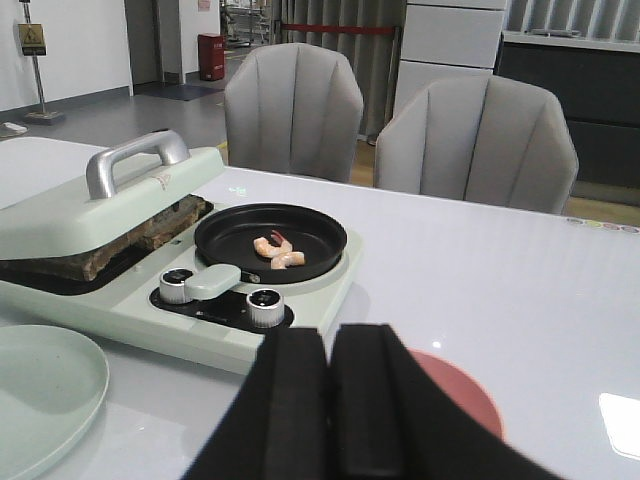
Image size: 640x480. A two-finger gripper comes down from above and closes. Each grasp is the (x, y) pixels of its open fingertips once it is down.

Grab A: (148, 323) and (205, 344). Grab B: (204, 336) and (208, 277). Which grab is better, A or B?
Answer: B

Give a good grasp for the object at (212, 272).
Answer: [[177, 325], [245, 284]]

